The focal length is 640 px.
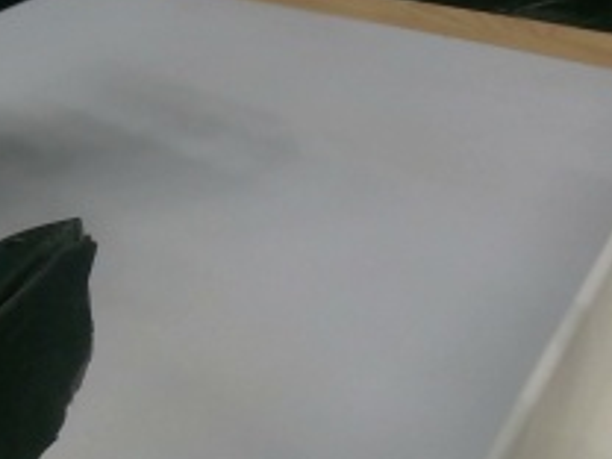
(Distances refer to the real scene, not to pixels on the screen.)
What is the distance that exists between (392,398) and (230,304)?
8.0cm

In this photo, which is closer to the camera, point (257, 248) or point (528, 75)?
point (257, 248)

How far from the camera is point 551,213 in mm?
295

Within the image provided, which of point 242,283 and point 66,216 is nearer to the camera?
point 242,283

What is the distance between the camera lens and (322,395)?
0.230 metres

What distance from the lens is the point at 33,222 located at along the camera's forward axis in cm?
32.7

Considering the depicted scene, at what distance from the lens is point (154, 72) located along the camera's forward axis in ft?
1.485

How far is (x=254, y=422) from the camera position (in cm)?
22.4

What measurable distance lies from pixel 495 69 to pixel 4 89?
0.343 meters

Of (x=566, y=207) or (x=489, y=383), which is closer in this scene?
(x=489, y=383)

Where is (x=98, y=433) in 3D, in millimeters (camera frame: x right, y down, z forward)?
(-74, 72, 226)

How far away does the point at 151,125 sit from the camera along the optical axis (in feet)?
1.297

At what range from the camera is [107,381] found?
244 mm

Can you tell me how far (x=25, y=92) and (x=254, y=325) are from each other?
29.3 cm

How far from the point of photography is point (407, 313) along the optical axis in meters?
0.256

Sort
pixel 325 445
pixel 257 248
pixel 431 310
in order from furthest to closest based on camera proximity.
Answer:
pixel 257 248
pixel 431 310
pixel 325 445

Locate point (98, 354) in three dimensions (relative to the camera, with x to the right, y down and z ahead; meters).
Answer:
(-0.083, 0.050, 0.254)

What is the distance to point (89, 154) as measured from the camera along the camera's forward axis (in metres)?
0.373

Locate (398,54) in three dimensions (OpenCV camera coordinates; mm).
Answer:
(63, -120, 438)

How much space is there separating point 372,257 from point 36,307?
0.216 metres

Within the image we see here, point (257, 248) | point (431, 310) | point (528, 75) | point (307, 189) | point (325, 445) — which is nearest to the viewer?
point (325, 445)

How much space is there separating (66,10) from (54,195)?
30.3 cm

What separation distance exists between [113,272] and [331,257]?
0.328ft
